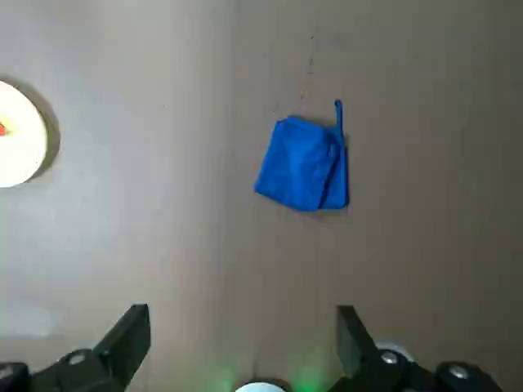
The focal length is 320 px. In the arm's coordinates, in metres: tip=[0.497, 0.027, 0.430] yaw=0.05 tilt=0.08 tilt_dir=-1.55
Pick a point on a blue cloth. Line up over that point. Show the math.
Blue cloth: pixel (302, 175)
Going straight down, the gripper lands at: (259, 183)
Offset right in the picture ≈ 0.077 m
Offset up in the picture ≈ 0.014 m
Picture right, in the arm's axes = (cos(yaw), sin(yaw)) = (cos(0.05), sin(0.05)) = (0.999, 0.050)
Picture up, in the arm's axes = (-sin(yaw), cos(yaw)) = (-0.050, 0.999)
Move = offset right × picture right + offset up × picture up = 0.077 × (0.999, 0.050) + 0.014 × (-0.050, 0.999) = (0.076, 0.018) m
Target = tip + move = (0.497, 0.027) + (0.076, 0.018) = (0.573, 0.045) m
Length of the move = √(0.076² + 0.018²) = 0.078 m
Lined up before the move (within 0.02 m)? 0.078 ≥ 0.02, so no
